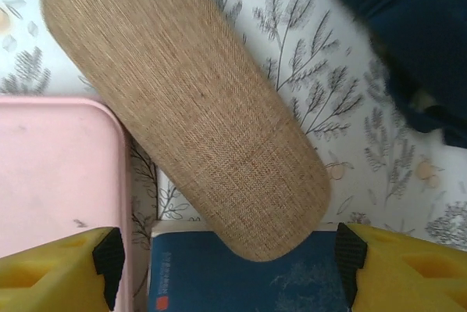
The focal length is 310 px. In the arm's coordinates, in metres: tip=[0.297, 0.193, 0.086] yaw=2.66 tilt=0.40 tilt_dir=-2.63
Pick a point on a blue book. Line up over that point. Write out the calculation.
Blue book: at (231, 285)
Where the gripper would land: (209, 202)
Offset right in the image ≈ 0.016 m
Offset up in the image ≈ -0.057 m
Image right, in the arm's axes = (cos(yaw), sin(yaw)) = (cos(2.66), sin(2.66)) = (-0.886, 0.463)
Image up, in the arm's axes = (-sin(yaw), cos(yaw)) = (-0.463, -0.886)
Move = offset right × image right + offset up × image up = 0.016 × (-0.886, 0.463) + (-0.057) × (-0.463, -0.886) = (0.012, 0.058) m
Target = tip + move = (0.297, 0.193) + (0.012, 0.058) = (0.309, 0.251) m
Distance to move = √(0.012² + 0.058²) = 0.059 m
Lined up to begin with (within 0.02 m)? 0.059 ≥ 0.02, so no
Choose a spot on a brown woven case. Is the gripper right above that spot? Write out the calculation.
Brown woven case: at (184, 101)
Where the gripper would land: (209, 202)
Offset right in the image ≈ -0.008 m
Offset up in the image ≈ 0.042 m
Image right, in the arm's axes = (cos(yaw), sin(yaw)) = (cos(2.66), sin(2.66)) = (-0.886, 0.463)
Image up, in the arm's axes = (-sin(yaw), cos(yaw)) = (-0.463, -0.886)
Move = offset right × image right + offset up × image up = -0.008 × (-0.886, 0.463) + 0.042 × (-0.463, -0.886) = (-0.012, -0.041) m
Target = tip + move = (0.297, 0.193) + (-0.012, -0.041) = (0.285, 0.152) m
Distance to move = √((-0.012)² + (-0.041)²) = 0.043 m
Lined up (within 0.02 m)? 0.043 ≥ 0.02, so no
